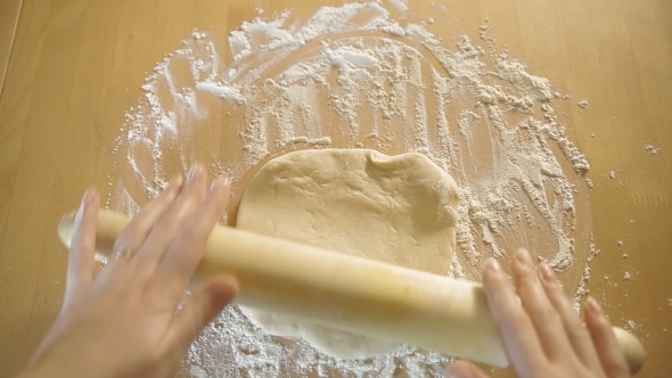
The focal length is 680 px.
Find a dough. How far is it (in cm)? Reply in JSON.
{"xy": [353, 222], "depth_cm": 52.8}
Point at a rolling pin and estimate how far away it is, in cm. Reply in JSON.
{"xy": [350, 292], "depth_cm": 42.9}
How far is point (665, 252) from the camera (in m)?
0.539
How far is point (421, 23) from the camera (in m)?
0.639
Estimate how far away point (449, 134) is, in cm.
58.3
